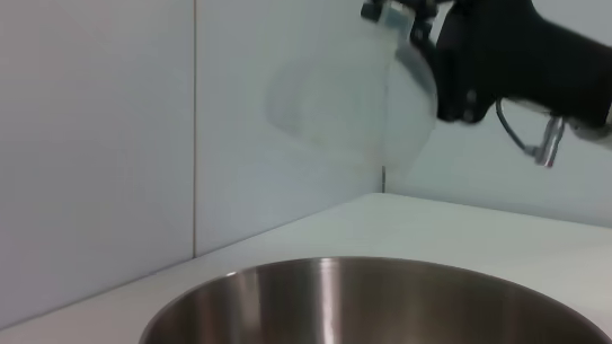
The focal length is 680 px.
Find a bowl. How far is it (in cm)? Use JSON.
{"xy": [384, 316], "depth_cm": 41.1}
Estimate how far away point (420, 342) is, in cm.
40.2
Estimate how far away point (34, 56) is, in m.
0.533
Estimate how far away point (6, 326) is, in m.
0.529
